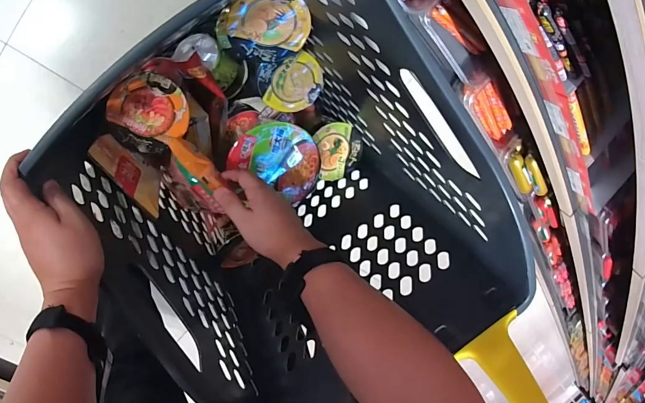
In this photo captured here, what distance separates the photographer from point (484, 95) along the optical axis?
2.530 feet

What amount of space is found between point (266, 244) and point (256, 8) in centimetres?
29.4

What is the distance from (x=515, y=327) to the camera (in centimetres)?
204.9

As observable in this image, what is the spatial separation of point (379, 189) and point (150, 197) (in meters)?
0.358

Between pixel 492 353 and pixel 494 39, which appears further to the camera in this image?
pixel 494 39

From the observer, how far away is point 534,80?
530 millimetres

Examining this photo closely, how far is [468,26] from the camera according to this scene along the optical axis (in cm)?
66.5

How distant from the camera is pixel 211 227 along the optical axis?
0.584 metres

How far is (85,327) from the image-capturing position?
9.68 inches

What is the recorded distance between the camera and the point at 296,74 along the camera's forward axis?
577 millimetres

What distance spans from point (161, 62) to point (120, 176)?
189 mm

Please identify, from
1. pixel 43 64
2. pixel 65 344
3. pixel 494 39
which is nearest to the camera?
pixel 65 344

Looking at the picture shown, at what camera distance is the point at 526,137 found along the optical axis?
0.830m

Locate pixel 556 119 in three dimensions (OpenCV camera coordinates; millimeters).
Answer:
(420, -156, 574)

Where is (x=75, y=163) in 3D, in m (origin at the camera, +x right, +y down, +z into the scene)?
(-0.262, -0.048, 0.342)

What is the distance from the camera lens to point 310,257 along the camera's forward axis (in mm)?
389

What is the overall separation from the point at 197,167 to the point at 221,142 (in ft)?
0.441

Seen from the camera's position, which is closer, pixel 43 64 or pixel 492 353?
pixel 492 353

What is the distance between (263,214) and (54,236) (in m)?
0.234

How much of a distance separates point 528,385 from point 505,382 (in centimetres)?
2.9

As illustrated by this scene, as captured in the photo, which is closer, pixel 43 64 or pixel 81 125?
pixel 81 125

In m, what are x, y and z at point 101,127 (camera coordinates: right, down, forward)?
(-0.263, -0.097, 0.395)

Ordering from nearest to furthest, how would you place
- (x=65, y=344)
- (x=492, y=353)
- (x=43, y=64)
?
(x=65, y=344)
(x=492, y=353)
(x=43, y=64)
